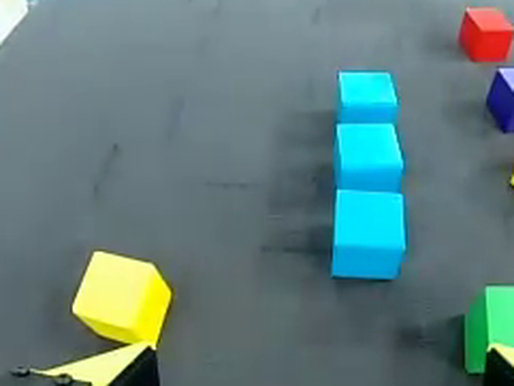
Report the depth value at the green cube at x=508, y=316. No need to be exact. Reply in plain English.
The image puts the green cube at x=508, y=316 at a depth of 17 cm.
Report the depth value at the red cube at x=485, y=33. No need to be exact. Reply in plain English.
The image puts the red cube at x=485, y=33 at a depth of 30 cm.
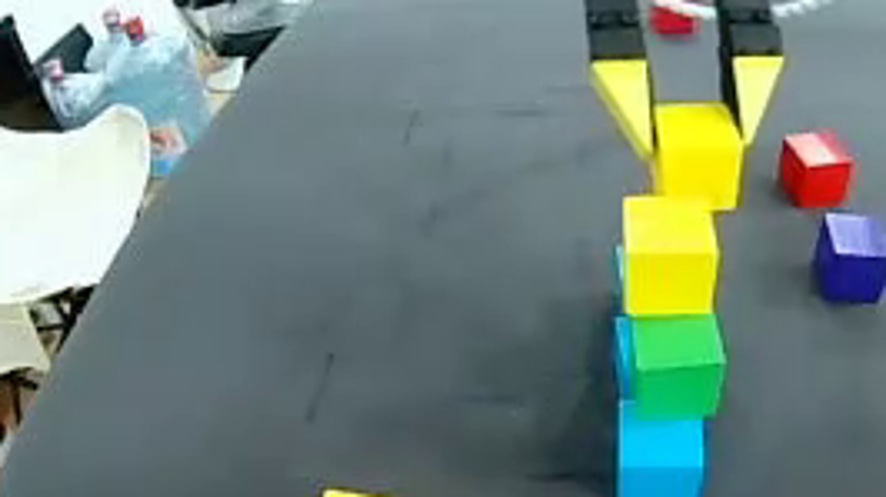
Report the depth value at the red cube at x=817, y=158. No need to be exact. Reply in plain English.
The image puts the red cube at x=817, y=158 at a depth of 35 cm.
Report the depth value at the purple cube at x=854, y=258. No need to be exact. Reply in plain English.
The image puts the purple cube at x=854, y=258 at a depth of 30 cm.
